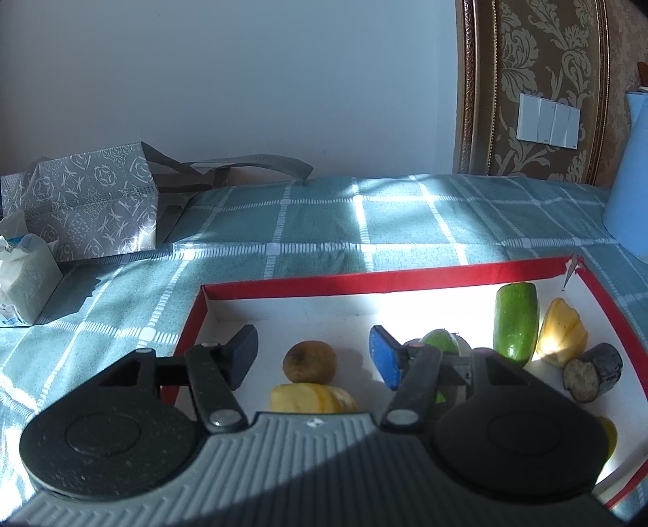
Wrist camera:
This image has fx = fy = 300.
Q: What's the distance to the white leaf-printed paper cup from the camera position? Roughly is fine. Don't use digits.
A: Not in frame
Q: Is there a patterned grey bag in this image?
A: Yes
Q: How far away from the viewer does the spot at pixel (194,219) sit? Roughly is fine. Don't use digits.
A: Three hundred forty-six millimetres
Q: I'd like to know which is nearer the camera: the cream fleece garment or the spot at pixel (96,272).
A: Not in view
Q: Does this frame include the red box?
A: Yes
